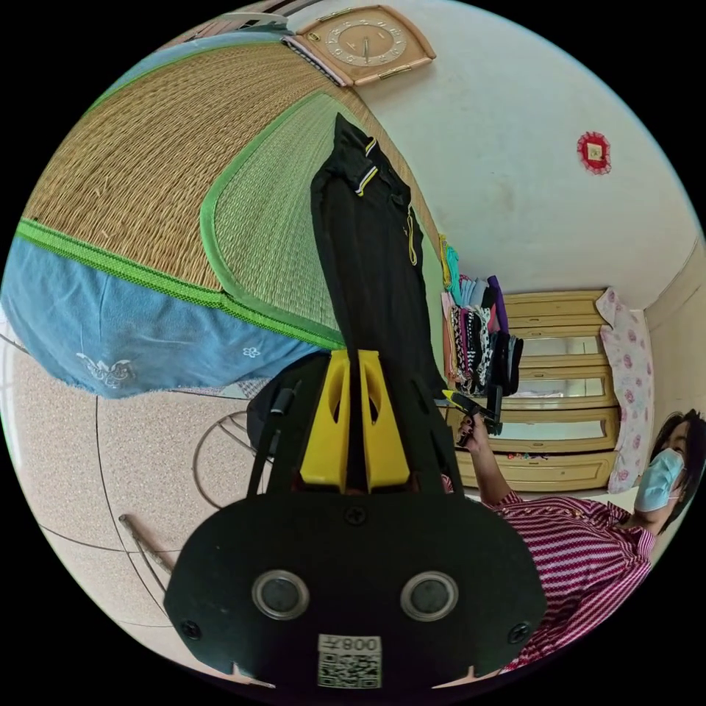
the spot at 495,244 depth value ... 894 millimeters.
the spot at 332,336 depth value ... 224 millimeters.
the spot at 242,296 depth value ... 138 millimeters.
